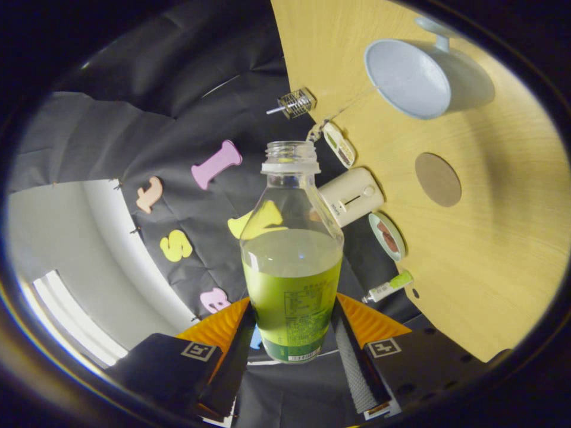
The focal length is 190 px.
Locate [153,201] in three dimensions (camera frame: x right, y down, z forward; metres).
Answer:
(-0.783, -0.091, 0.931)

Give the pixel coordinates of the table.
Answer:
(478, 285)

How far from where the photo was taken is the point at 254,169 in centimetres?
83.2

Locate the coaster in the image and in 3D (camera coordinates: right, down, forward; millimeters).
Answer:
[437,180], at (258, -68, 246)

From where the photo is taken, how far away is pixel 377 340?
0.224ft

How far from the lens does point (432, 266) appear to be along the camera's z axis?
42.5 cm

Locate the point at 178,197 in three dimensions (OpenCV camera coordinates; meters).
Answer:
(-0.568, -0.102, 0.903)

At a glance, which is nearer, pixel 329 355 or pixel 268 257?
pixel 268 257

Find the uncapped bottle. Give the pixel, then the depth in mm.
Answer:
[291, 262], 92 mm

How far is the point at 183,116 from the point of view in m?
0.82

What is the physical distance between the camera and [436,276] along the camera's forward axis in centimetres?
41.9

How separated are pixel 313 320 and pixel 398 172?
0.42m

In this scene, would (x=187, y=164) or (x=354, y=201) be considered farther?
(x=187, y=164)

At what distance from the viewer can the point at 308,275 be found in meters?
0.09

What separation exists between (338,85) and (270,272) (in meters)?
0.47

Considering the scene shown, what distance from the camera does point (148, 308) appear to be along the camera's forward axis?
4.125 feet

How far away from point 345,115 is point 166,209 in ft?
3.29

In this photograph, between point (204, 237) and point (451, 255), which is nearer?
point (451, 255)

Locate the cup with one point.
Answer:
(414, 78)

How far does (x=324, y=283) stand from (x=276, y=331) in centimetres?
5.6

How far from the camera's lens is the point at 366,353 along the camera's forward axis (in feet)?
0.19
